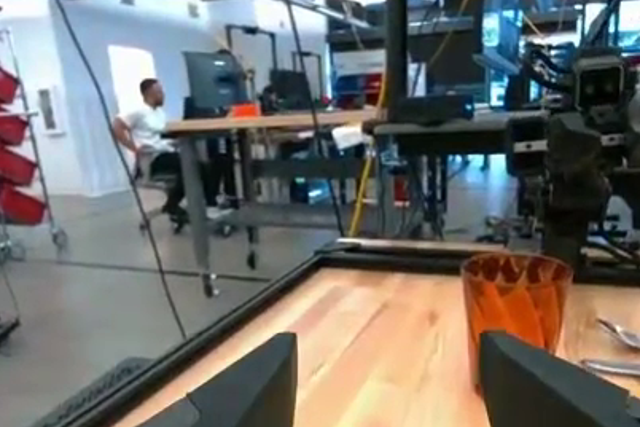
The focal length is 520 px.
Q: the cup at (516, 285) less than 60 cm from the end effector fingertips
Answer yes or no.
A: Yes
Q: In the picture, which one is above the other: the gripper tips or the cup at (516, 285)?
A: The cup at (516, 285)
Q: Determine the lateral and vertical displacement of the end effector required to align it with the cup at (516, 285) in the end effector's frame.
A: Right 12.4 cm; down 9.6 cm
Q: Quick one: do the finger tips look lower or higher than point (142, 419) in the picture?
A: Higher
